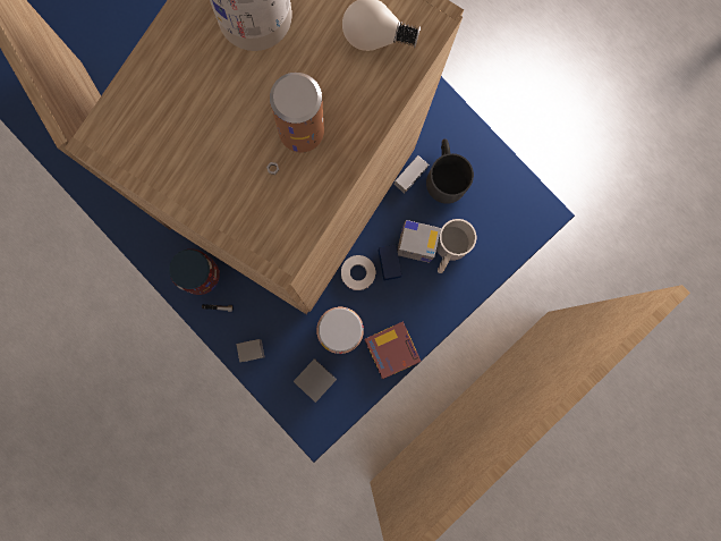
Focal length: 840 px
The distance of the jar @ (x=340, y=330) from the mug @ (x=455, y=241) is about 0.31 meters.
Out of the mug @ (x=455, y=241) and the surface at (x=311, y=237), the one further from the camera is the mug @ (x=455, y=241).
Of the surface at (x=285, y=245) and the surface at (x=441, y=348), the camera is farther from the surface at (x=441, y=348).
From where the picture was taken, the jar @ (x=340, y=330) is about 1.50 meters away.
From the lens, the surface at (x=117, y=200) is about 1.63 meters away.
